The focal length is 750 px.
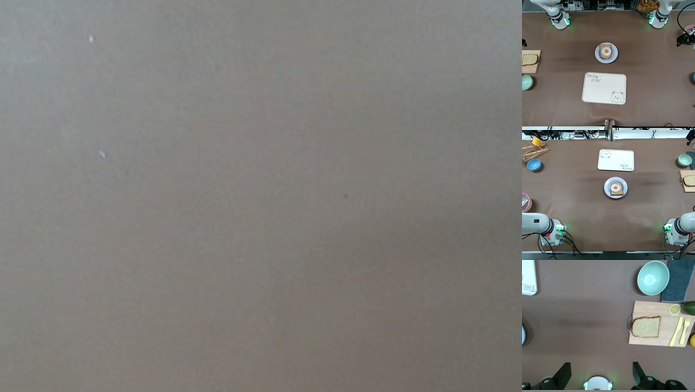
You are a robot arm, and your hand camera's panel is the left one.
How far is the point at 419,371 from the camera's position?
24.36 inches

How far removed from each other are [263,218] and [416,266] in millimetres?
129

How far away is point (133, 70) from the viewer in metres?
0.570

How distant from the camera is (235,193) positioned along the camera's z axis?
0.589 m

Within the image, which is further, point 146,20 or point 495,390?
point 495,390

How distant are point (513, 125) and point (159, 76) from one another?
27.3cm

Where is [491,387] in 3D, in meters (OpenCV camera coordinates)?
(0.194, 0.161, 0.623)

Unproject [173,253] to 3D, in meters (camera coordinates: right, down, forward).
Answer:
(-0.069, 0.046, 0.595)

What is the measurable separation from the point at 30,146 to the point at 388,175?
0.278m

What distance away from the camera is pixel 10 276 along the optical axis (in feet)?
1.949

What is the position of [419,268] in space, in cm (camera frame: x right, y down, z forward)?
(12.8, 5.9, 60.4)

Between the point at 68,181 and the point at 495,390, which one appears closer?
the point at 68,181

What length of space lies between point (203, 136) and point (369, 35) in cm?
14.6

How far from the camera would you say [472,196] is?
0.595m

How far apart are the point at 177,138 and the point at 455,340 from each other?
0.279 metres

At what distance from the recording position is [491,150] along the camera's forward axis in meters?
0.589

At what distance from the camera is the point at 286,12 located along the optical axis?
56.7cm

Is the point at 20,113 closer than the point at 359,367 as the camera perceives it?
Yes

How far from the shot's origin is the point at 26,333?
0.602m

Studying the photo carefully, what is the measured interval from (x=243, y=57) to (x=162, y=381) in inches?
10.59

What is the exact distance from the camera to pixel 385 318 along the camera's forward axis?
0.610 m
